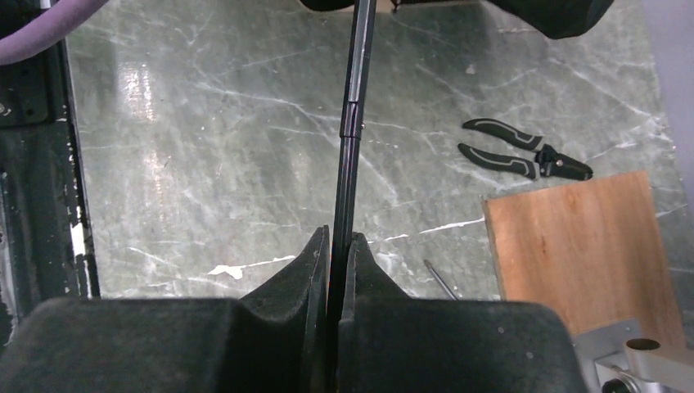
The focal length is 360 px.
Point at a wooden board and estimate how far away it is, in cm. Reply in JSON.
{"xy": [574, 233], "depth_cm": 42.0}
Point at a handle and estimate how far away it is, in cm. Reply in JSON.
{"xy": [488, 126], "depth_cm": 41.7}
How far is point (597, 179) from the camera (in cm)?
43.3
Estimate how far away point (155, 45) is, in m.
0.372
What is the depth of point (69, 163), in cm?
34.7
